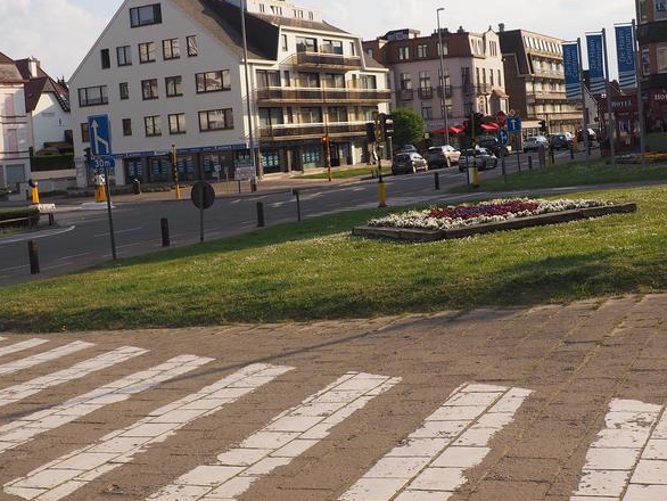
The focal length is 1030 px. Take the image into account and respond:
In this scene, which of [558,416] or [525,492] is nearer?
[525,492]

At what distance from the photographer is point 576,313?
10.9 metres

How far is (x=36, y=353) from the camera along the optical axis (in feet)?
40.3

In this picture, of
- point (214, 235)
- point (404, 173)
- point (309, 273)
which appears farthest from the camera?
point (404, 173)

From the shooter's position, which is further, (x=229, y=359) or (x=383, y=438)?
(x=229, y=359)

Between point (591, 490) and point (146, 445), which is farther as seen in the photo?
point (146, 445)

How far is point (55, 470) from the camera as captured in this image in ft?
23.5

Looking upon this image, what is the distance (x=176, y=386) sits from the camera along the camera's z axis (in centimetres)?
960

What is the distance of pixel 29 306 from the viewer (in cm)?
1581

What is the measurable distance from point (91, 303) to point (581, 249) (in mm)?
7138

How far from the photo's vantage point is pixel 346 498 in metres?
6.06

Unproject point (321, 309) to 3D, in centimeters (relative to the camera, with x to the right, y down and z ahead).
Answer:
(-15, 72, 1286)

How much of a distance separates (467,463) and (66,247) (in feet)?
85.2

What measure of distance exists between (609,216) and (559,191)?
13.0 meters

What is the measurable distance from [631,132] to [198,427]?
50.0m

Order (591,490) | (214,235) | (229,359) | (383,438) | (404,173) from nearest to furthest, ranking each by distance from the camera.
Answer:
(591,490)
(383,438)
(229,359)
(214,235)
(404,173)

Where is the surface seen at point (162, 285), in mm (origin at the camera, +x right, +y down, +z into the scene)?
(-2711, 547, 16345)

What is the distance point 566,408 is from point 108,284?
11428mm

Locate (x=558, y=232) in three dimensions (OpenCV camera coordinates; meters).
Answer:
(3.74, -0.30, 17.34)

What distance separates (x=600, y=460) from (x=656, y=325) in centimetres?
403

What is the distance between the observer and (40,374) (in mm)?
10920

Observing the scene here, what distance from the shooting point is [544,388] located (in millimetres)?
8123

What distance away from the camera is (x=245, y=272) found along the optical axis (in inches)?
654
